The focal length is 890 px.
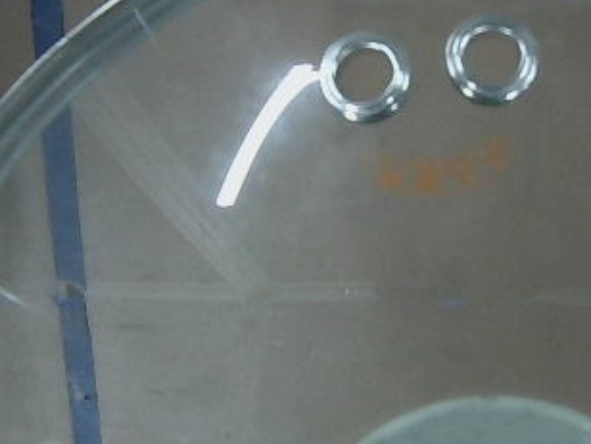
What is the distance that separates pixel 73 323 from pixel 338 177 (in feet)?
0.32

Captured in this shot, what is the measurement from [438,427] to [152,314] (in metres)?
0.16

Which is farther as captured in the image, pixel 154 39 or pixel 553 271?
pixel 553 271

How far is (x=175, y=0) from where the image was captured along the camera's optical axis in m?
0.20

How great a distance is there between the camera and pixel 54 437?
0.31 meters

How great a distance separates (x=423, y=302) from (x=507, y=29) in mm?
93

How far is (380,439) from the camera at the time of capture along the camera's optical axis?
0.15m

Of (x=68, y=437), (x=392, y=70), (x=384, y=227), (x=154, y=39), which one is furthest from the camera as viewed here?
(x=68, y=437)

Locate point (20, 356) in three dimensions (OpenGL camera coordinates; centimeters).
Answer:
(-8.5, -4.2, -29.3)

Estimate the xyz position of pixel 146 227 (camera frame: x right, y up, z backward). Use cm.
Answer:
(-4.5, -0.2, -28.7)

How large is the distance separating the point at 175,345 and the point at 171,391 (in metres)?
0.02

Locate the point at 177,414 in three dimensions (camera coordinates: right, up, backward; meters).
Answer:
(-0.040, -0.066, -0.313)

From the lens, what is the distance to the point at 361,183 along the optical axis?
28.4 centimetres

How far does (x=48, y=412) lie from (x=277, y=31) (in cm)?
14.8

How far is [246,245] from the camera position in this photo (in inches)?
11.52

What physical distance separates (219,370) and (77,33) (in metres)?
0.15

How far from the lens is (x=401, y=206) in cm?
28.6

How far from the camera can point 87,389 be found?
30.9cm

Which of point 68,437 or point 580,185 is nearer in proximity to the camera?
point 580,185

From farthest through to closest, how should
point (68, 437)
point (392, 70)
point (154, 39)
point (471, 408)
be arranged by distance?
point (68, 437), point (392, 70), point (154, 39), point (471, 408)

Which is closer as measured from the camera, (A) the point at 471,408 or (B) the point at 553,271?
(A) the point at 471,408

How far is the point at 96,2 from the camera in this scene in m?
0.28

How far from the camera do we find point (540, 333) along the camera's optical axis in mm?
291
